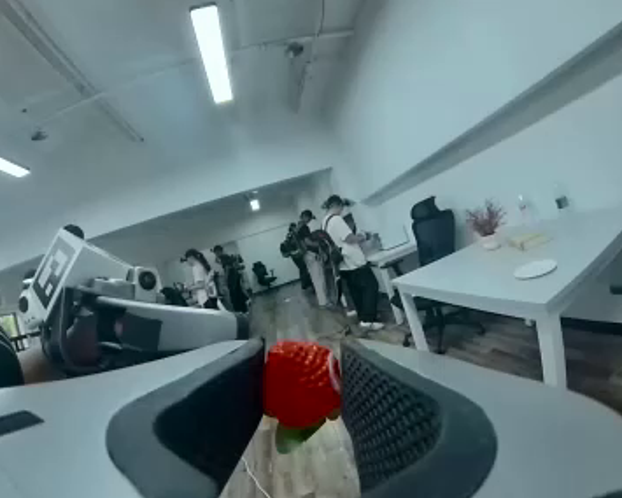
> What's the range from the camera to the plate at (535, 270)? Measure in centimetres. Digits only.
75
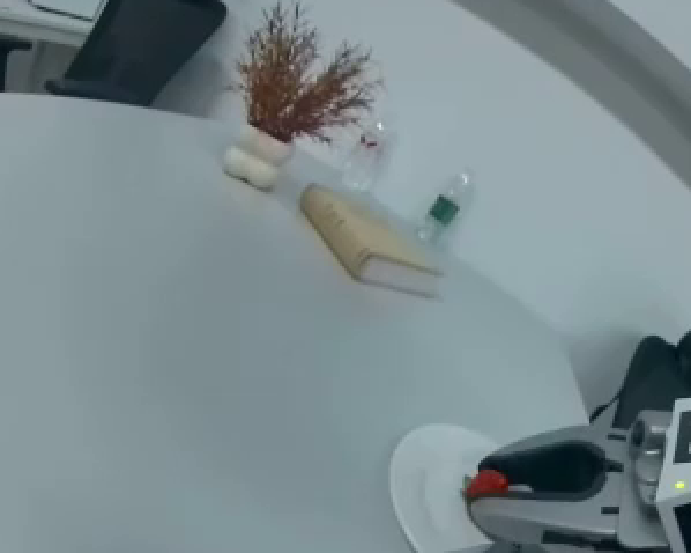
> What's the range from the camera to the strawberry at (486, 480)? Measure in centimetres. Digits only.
19
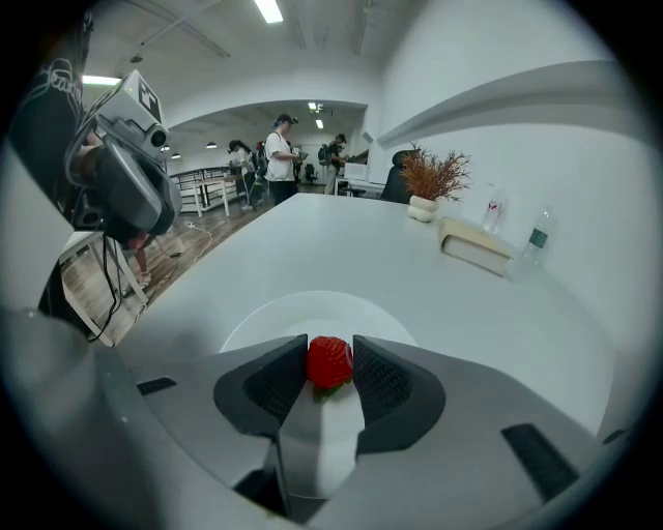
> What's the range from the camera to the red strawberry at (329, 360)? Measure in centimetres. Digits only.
10
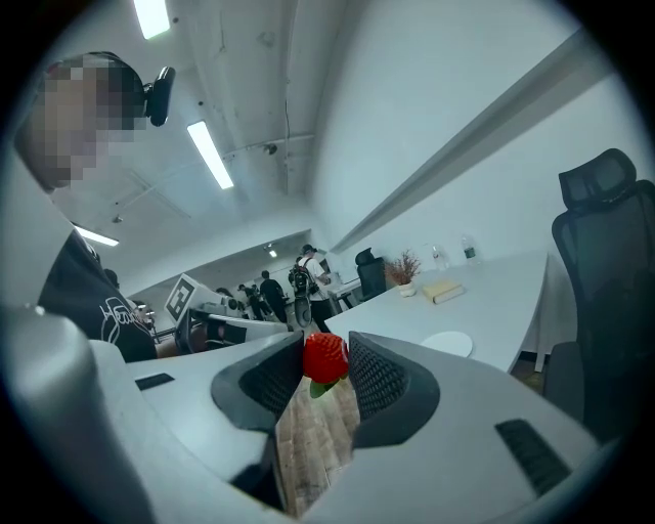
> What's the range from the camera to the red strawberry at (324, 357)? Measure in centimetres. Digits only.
9
